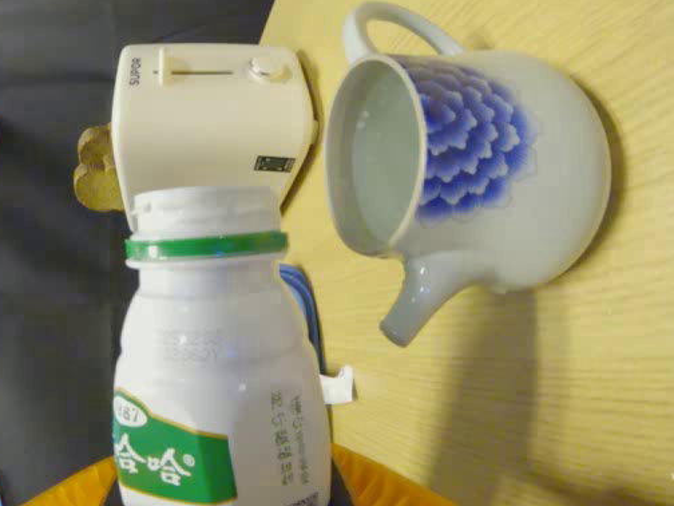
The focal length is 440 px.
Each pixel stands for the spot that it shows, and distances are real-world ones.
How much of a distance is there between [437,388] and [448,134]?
0.492 ft

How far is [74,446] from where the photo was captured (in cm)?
38.1

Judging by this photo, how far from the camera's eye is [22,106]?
1.539 feet

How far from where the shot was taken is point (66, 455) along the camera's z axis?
0.37 metres

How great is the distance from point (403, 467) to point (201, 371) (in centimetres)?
18.5

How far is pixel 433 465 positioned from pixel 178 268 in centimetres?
17.7

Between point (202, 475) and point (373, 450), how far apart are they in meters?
0.20

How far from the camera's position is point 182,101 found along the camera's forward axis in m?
0.29

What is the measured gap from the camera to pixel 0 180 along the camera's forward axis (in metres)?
0.43

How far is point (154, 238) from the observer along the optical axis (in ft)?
0.28

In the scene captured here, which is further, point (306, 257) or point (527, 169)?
point (306, 257)

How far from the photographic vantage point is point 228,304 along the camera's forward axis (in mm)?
88

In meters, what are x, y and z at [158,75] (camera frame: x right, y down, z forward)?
(-0.128, -0.159, 0.284)

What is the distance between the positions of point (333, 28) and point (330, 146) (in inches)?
8.47

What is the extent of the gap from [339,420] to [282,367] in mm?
237

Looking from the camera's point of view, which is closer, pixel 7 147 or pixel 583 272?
pixel 583 272

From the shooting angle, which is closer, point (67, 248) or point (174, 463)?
point (174, 463)

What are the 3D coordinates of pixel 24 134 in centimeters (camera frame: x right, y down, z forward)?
(-42.1, -20.0, 46.0)

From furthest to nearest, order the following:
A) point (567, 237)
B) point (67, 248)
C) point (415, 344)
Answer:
point (67, 248), point (415, 344), point (567, 237)

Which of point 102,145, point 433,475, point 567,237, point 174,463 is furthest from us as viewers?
point 102,145

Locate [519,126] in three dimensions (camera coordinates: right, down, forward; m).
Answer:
(0.047, -0.035, 0.096)

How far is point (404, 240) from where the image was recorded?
10.4 centimetres

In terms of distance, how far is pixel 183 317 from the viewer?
0.276 ft
